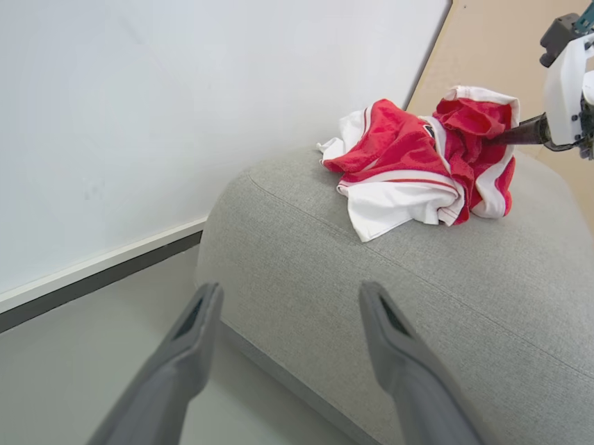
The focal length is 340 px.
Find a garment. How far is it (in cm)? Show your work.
Location: (423, 165)
Endpoints: (342, 176), (510, 145)
Span in the image = √((510 − 342)² + (176 − 145)²) = 171 px
Physical span ≈ 19.5 cm
Depth = focal length × physical span / span in the image = 340 × 19.5 / 171 = 38.8 cm
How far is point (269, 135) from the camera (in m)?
0.83
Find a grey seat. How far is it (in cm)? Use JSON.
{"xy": [497, 287], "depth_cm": 35.9}
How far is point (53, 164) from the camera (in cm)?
46.0
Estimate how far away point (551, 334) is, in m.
0.33
